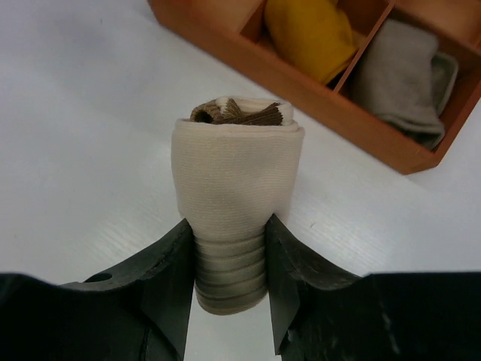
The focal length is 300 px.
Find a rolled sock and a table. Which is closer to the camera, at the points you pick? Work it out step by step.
Rolled sock: at (237, 165), depth ≈ 11.3 cm
Table: at (68, 113), depth ≈ 26.2 cm
Depths: 11.3 < 26.2
Answer: rolled sock
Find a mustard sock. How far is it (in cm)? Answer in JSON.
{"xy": [308, 30], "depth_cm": 21.6}
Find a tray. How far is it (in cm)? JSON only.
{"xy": [353, 128], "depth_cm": 22.9}
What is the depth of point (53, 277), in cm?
25.0
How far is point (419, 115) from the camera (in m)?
0.206
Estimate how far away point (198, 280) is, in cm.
12.8
